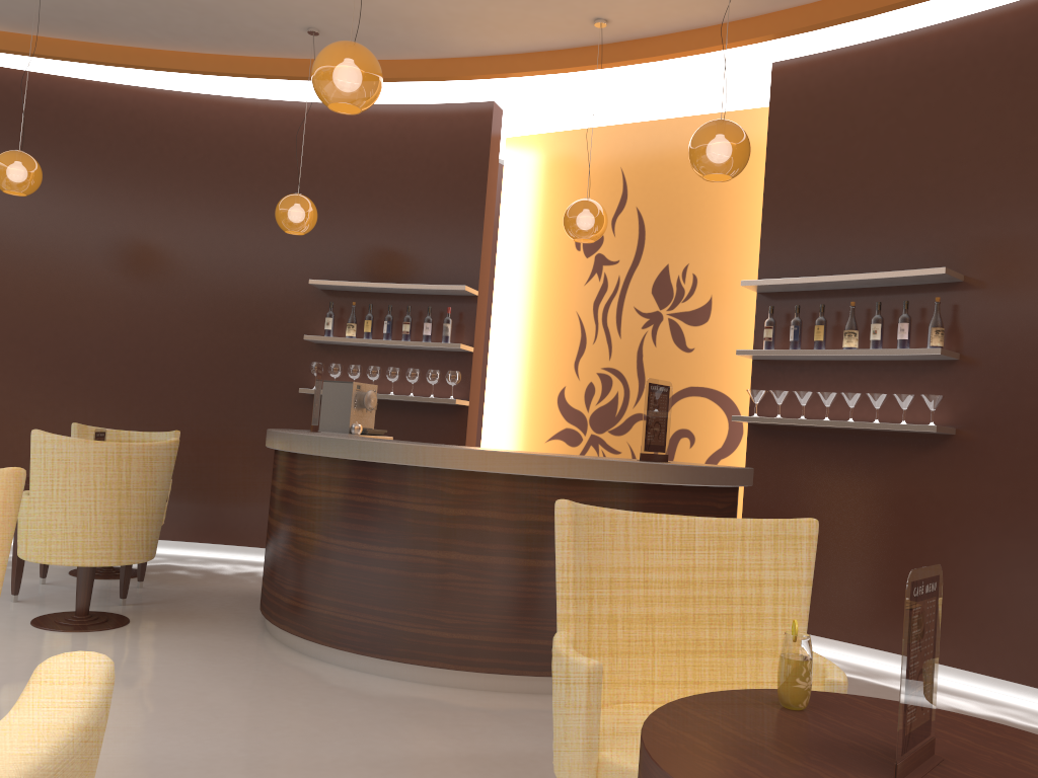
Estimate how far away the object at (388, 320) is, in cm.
712.5
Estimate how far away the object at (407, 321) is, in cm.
708.1
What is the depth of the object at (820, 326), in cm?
551.5
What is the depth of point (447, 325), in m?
6.94
